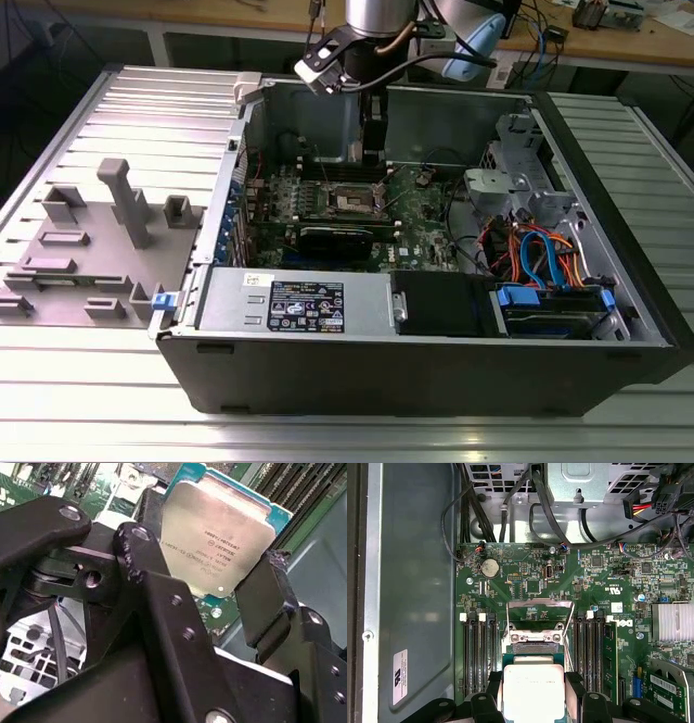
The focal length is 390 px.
| the cpu at x=224, y=531 distance to camera | 0.14m |
| the surface at x=26, y=635 distance to camera | 0.32m |
| the surface at x=8, y=464 distance to camera | 0.23m |
| the surface at x=93, y=481 distance to camera | 0.23m |
| the surface at x=296, y=689 distance to camera | 0.09m |
| the surface at x=55, y=591 distance to camera | 0.10m |
